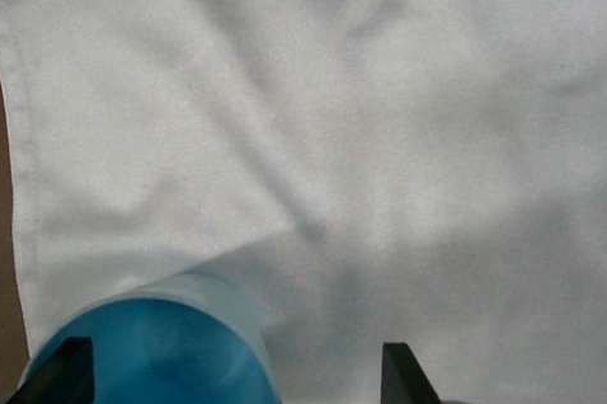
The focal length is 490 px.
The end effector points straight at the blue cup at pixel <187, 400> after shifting 0.025 m to the left and 0.038 m down.
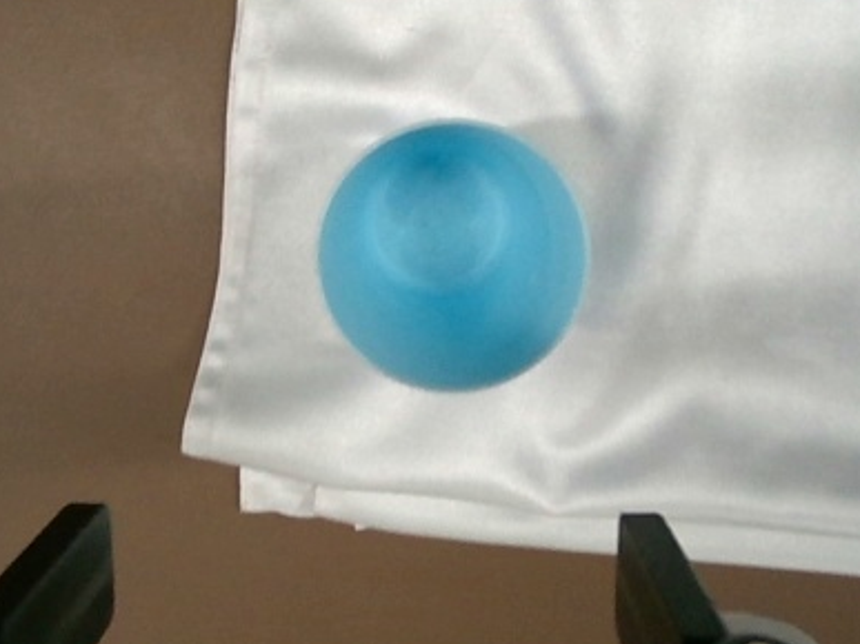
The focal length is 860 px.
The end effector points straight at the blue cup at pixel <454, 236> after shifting 0.019 m to the right and 0.053 m up.
